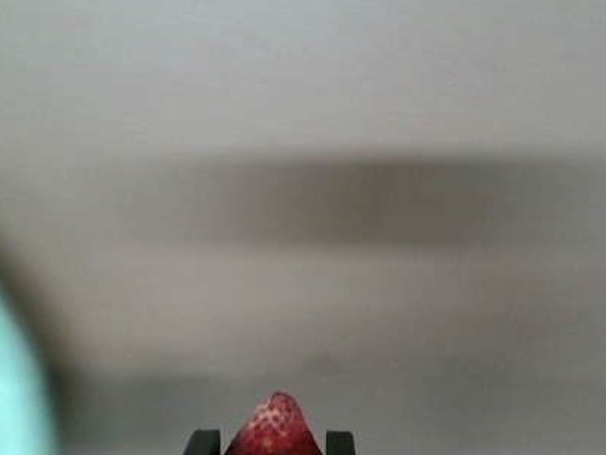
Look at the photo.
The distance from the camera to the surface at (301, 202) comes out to 0.19 m.
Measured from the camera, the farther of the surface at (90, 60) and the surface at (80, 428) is the surface at (80, 428).
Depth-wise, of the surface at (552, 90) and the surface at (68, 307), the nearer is the surface at (552, 90).
